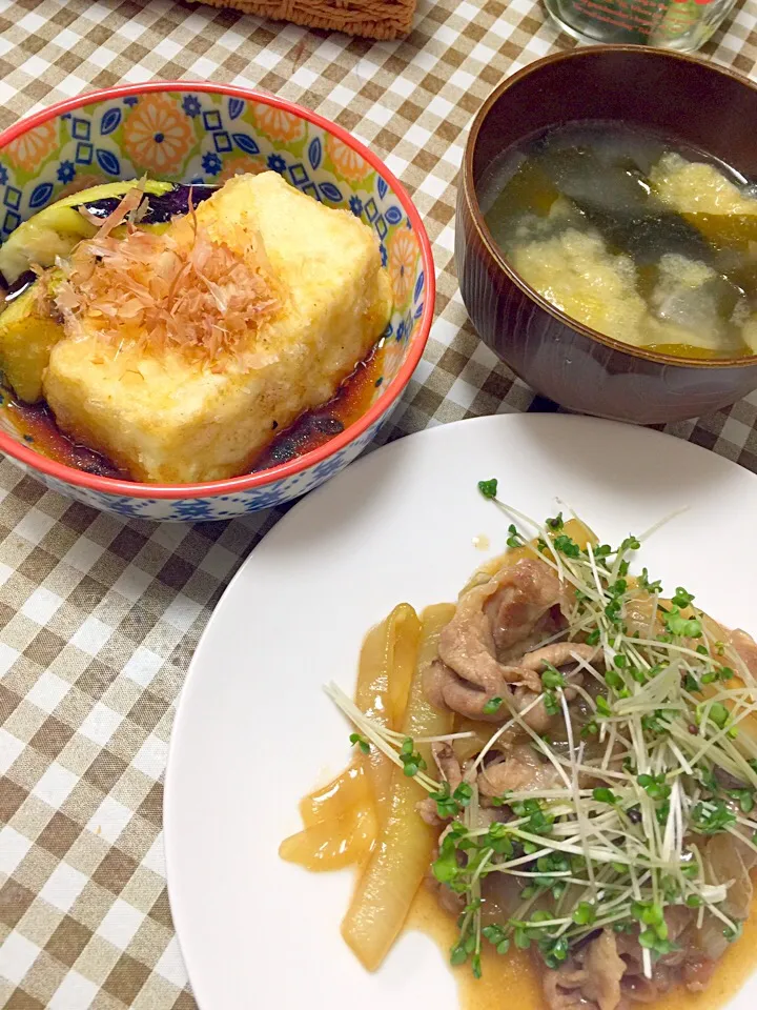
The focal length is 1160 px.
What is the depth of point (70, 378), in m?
0.327
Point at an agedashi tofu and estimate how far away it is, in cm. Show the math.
Pixel: (213, 329)
Opposite edges: (59, 421), (371, 235)
Size in pixels = sqrt((371 - 59)**2 + (421 - 235)**2) = 363 px
Actual size ~ 10.5 cm
Depth = focal length * actual size / size in pixels = 1160 * 10.5 / 363 = 33.6 cm
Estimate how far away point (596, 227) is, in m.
0.378
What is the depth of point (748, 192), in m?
0.385
